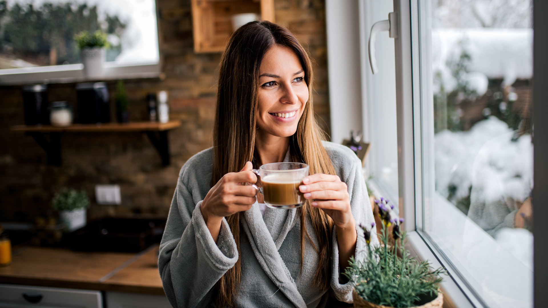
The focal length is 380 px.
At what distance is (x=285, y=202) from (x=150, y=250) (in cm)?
171

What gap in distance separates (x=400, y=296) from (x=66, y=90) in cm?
275

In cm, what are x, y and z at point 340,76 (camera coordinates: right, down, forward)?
(40, -47, 228)

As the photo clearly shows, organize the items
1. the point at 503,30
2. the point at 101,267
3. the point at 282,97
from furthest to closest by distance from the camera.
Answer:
the point at 101,267 → the point at 282,97 → the point at 503,30

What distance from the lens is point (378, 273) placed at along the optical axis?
795 mm

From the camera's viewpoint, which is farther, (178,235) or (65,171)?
(65,171)

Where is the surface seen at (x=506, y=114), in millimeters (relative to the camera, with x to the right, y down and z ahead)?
(554, -94, 906)

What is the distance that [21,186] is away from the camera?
9.61ft

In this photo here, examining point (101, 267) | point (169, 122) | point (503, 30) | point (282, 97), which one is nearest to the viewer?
point (503, 30)

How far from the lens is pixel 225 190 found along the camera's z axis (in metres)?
0.96

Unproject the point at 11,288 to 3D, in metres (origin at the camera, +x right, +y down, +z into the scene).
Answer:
(-1.47, 0.75, 2.13)

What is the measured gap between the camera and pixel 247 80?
3.90 ft

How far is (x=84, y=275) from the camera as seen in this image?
2.05m

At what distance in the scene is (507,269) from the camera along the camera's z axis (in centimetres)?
84

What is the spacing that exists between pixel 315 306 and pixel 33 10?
297 centimetres

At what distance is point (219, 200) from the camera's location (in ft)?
3.18

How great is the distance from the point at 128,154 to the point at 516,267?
2495 mm

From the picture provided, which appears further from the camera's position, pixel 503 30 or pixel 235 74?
pixel 235 74

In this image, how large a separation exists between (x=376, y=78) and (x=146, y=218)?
5.91 feet

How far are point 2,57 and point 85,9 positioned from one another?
81cm

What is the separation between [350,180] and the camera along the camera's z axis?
125 centimetres

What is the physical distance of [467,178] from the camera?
46.1 inches

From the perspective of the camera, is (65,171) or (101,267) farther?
(65,171)
